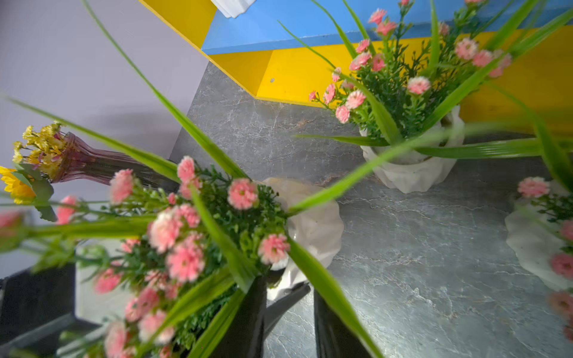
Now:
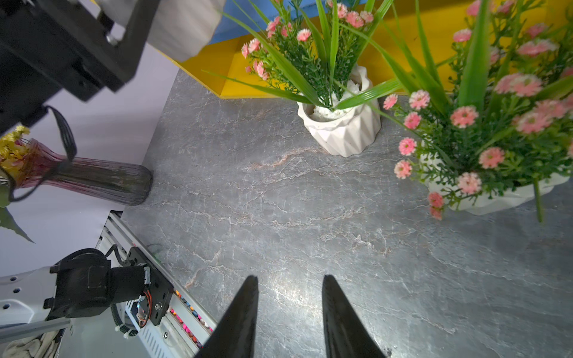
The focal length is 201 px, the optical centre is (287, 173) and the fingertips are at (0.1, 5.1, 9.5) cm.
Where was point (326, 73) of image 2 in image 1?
[424, 123]
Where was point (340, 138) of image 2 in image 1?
[411, 182]
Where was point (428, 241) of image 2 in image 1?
[510, 317]
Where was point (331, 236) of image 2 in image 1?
[381, 281]
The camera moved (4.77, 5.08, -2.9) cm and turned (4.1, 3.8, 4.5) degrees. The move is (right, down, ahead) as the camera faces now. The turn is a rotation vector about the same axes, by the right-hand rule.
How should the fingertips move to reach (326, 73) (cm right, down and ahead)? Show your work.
Match in image 1: (424, 123)
Lens distortion: small
Corrected for the turn = (424, 123) rotated by (-4.1, -3.8, -4.5) degrees = (400, 130)
Disparity in x = 400 - 326 = 74 px
Pixels from centre = 400 - 287 = 113 px
Depth = (focal length * move right - pixels from centre * move ahead) / disparity = (201 * 4.77 - 113 * (-2.9)) / 74 = (958.77 - (-327.7)) / 74 = 1286.47 / 74 = 17.4 cm
Right of the camera ~ 3.3 cm
Down from the camera ~ -8.1 cm
Offset = (right, down, depth) - fingertips = (3.3, -8.1, 17.4) - (0.1, 5.1, 9.5) = (3.2, -13.2, 7.9) cm
Between the fingers? no
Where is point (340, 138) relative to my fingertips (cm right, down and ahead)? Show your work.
Match in image 1: (411, 182)
Lens distortion: small
Corrected for the turn = (411, 182) rotated by (-4.1, -3.8, -4.5) degrees = (395, 187)
Disparity in x = 395 - 340 = 55 px
Pixels from centre = 395 - 287 = 108 px
Depth = (focal length * move right - pixels from centre * move ahead) / disparity = (201 * 4.77 - 108 * (-2.9)) / 55 = (958.77 - (-313.2)) / 55 = 1271.97 / 55 = 23.1 cm
Right of the camera ~ 6.1 cm
Down from the camera ~ -3.8 cm
Offset = (right, down, depth) - fingertips = (6.1, -3.8, 23.1) - (0.1, 5.1, 9.5) = (6.0, -8.9, 13.6) cm
Between the fingers? no
